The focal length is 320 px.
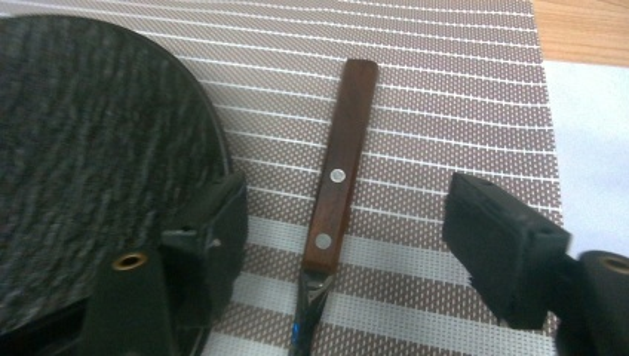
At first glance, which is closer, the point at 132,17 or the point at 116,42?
the point at 116,42

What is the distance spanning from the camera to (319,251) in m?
0.120

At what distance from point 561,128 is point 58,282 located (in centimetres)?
21.6

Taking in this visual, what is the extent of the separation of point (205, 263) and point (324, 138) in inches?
3.59

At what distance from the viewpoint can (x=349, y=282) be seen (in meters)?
0.123

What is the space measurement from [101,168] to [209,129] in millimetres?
51

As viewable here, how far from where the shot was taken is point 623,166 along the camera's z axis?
13.5 centimetres

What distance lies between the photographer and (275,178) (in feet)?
0.461

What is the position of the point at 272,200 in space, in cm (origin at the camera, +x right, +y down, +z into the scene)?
(-1.7, 0.9, 13.7)

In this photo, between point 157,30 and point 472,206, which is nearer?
point 472,206

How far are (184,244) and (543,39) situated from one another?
0.222m

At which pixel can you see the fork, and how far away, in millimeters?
(337, 181), 129 millimeters

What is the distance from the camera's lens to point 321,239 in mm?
121

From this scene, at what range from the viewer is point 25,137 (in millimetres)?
141

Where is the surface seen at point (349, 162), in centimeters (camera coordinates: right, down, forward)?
(1.5, -0.7, 13.2)

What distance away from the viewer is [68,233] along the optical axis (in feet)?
0.410

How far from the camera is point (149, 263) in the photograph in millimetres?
66

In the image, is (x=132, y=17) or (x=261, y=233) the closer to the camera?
(x=261, y=233)
